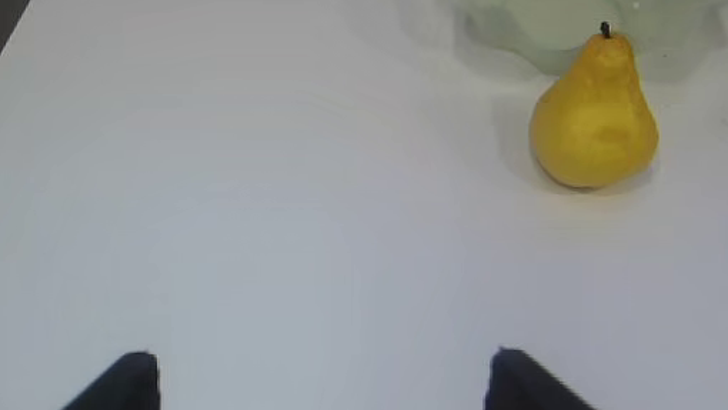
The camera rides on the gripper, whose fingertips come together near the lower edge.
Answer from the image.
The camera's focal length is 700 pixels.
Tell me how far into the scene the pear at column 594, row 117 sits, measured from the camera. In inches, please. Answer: 15 in
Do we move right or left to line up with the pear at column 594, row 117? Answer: right
